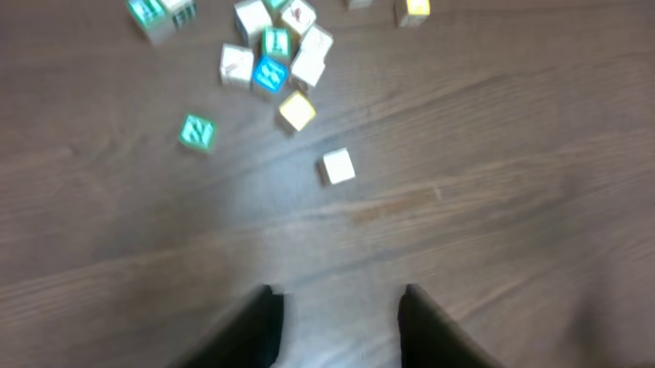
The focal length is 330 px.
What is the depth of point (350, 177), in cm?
37.2
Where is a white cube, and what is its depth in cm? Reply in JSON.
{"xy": [308, 66], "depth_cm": 36.5}
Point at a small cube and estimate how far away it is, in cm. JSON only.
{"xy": [335, 165], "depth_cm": 36.8}
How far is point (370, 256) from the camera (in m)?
0.405
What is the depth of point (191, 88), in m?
0.364
